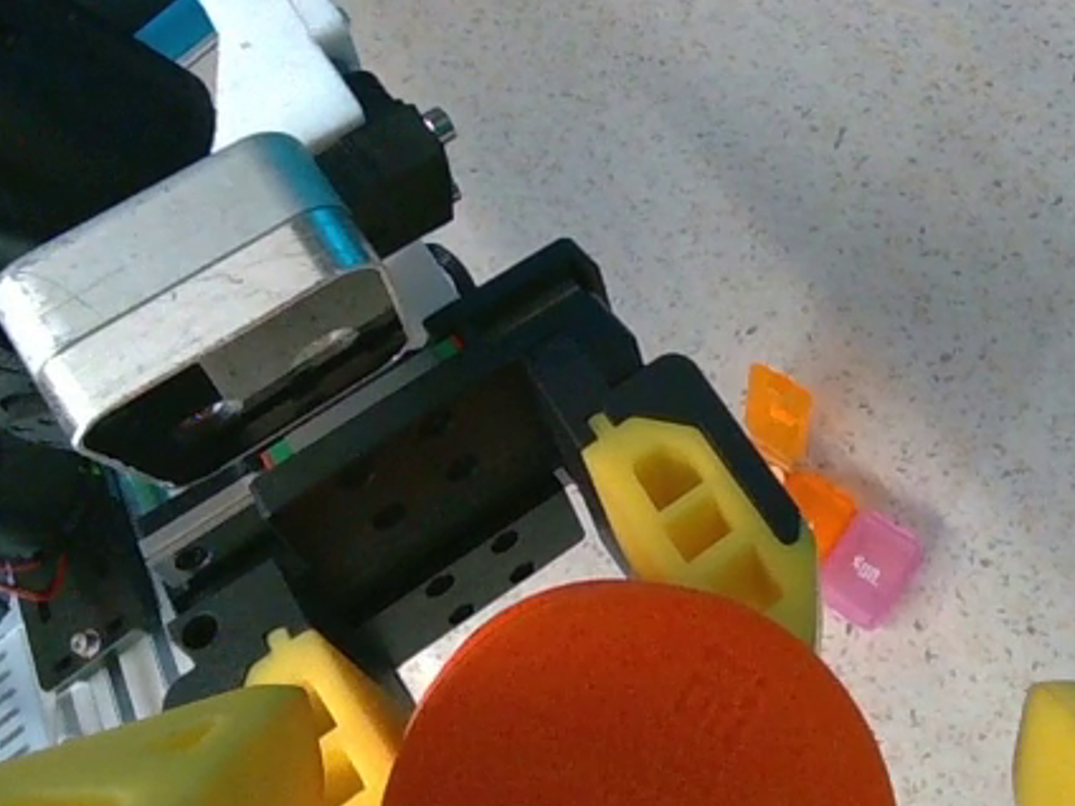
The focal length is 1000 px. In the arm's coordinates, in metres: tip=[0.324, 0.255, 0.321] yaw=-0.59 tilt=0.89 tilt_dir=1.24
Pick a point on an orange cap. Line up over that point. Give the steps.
Orange cap: pixel (637, 779)
Where the gripper would land: (665, 733)
Offset right in the image ≈ -0.002 m
Offset up in the image ≈ -0.004 m
Image right, in the arm's axes = (cos(yaw), sin(yaw)) = (cos(-0.59), sin(-0.59)) = (0.831, -0.556)
Image up, in the arm's axes = (-sin(yaw), cos(yaw)) = (0.556, 0.831)
Move = offset right · image right + offset up · image up = -0.002 · (0.831, -0.556) + (-0.004) · (0.556, 0.831) = (-0.004, -0.002) m
Goal = tip + move = (0.324, 0.255) + (-0.004, -0.002) = (0.320, 0.253) m
Length of the move = √((-0.004)² + (-0.002)²) = 0.004 m
Lined up already (within 0.02 m)? 0.004 < 0.02, so yes
